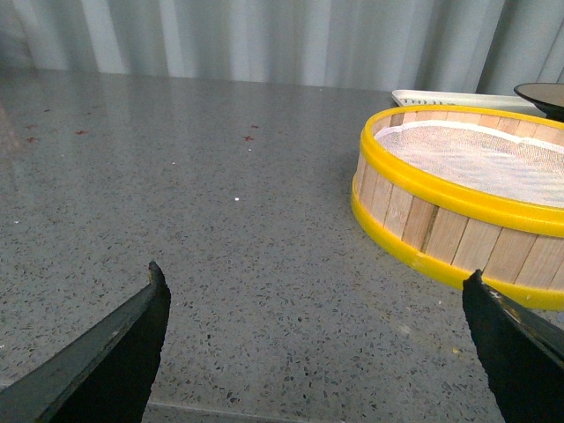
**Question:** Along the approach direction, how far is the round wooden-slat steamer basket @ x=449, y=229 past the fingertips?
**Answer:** 0.107 meters

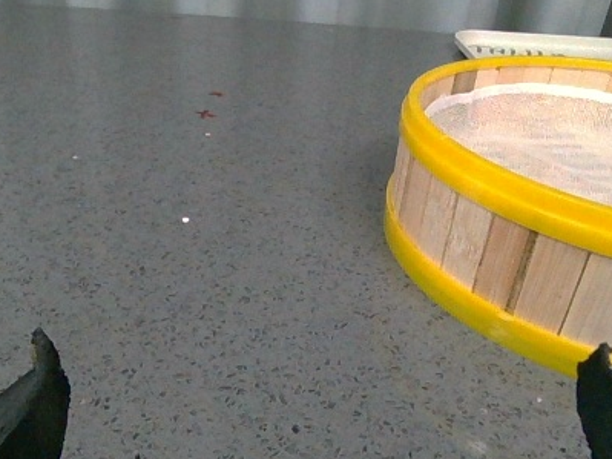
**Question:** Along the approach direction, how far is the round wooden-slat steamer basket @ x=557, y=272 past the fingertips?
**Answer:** 0.108 meters

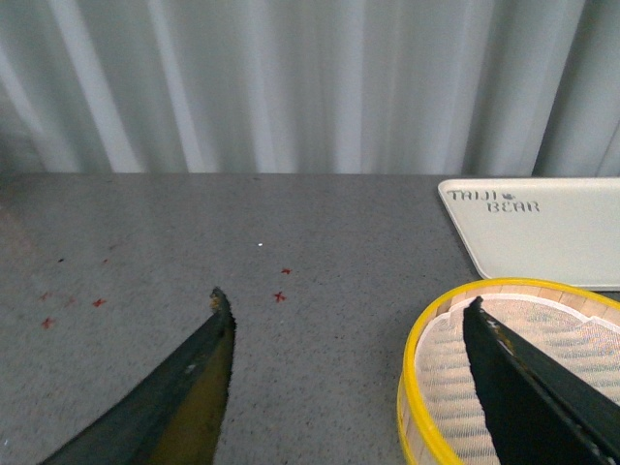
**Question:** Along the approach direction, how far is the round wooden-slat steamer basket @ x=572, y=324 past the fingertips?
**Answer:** 0.187 meters

